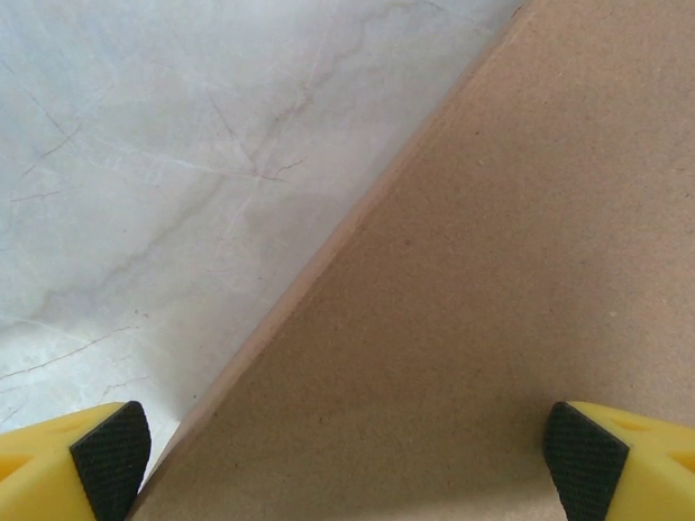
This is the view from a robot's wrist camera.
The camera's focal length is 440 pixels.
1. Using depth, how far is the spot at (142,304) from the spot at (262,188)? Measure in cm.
5.0cm.
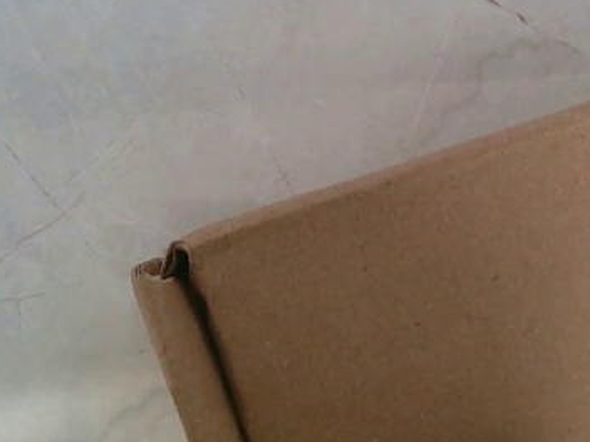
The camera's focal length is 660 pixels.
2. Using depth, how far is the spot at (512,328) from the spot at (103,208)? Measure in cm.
8.0cm.
